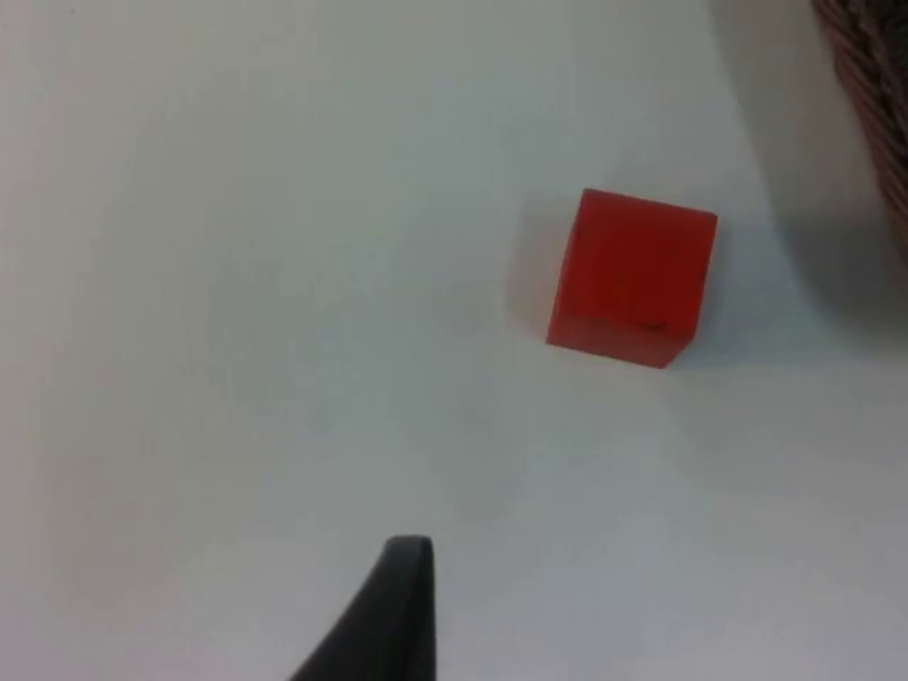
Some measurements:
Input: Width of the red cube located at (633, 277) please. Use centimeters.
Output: 5.1
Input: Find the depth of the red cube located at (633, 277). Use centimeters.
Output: 31.2
